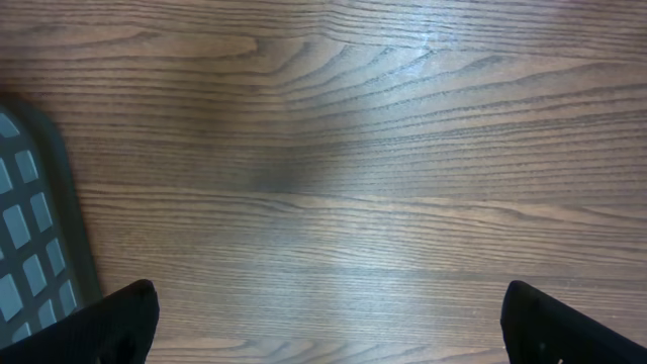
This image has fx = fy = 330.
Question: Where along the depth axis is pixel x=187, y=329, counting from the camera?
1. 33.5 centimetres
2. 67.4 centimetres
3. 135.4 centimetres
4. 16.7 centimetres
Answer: 1.

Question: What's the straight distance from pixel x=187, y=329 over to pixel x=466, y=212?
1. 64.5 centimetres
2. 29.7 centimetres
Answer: 2.

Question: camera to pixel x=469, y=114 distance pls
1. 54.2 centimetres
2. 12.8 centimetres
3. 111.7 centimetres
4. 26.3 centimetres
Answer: 4.

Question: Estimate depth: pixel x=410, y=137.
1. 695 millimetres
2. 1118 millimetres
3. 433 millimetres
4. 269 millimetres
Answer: 4.

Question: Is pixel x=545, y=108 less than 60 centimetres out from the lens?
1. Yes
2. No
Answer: 1.

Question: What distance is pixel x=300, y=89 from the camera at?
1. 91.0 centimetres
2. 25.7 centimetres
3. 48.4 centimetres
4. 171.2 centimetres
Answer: 2.

